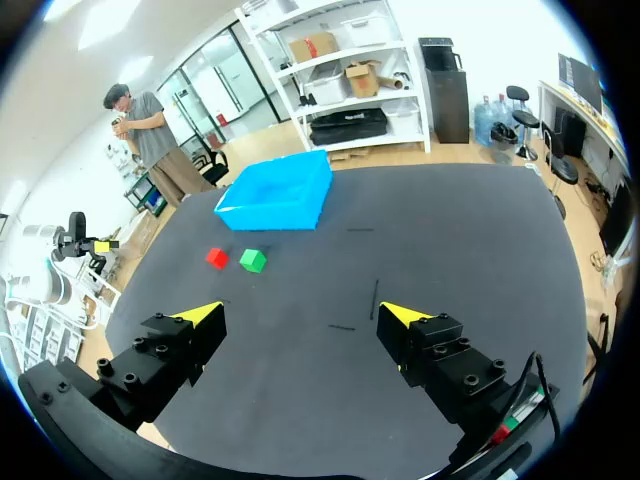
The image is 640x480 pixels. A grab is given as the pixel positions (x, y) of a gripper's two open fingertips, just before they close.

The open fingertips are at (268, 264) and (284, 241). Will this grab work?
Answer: No

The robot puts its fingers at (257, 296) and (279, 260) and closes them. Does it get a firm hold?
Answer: No

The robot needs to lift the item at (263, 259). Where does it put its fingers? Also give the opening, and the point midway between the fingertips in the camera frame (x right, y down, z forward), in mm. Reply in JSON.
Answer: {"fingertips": [[246, 278], [264, 248]], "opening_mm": 68, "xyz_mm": [-97, 55, 377]}

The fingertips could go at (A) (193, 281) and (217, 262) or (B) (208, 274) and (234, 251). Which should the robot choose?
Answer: B

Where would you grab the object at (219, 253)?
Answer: [[206, 268], [231, 248]]

